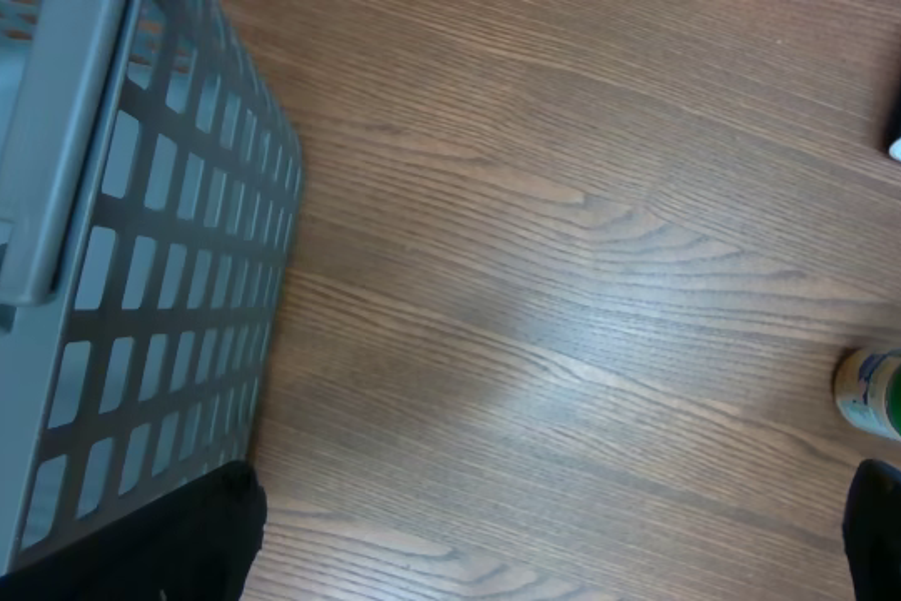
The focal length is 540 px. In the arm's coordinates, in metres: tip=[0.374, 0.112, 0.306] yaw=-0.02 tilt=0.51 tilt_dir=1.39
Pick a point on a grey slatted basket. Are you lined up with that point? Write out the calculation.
Grey slatted basket: pixel (149, 159)
Spot straight below the gripper: (489, 366)
Offset right in the picture ≈ -0.115 m
Offset up in the picture ≈ 0.082 m
Picture right, in the arm's axes = (cos(yaw), sin(yaw)) = (cos(-0.02), sin(-0.02)) = (1.000, -0.020)
Picture up, in the arm's axes = (-sin(yaw), cos(yaw)) = (0.020, 1.000)
Move = offset right · picture right + offset up · picture up = -0.115 · (1.000, -0.020) + 0.082 · (0.020, 1.000) = (-0.113, 0.084) m
Goal = tip + move = (0.374, 0.112) + (-0.113, 0.084) = (0.261, 0.196) m
Distance to move = √((-0.113)² + 0.084²) = 0.141 m
Lined up (within 0.02 m)? 0.141 ≥ 0.02, so no
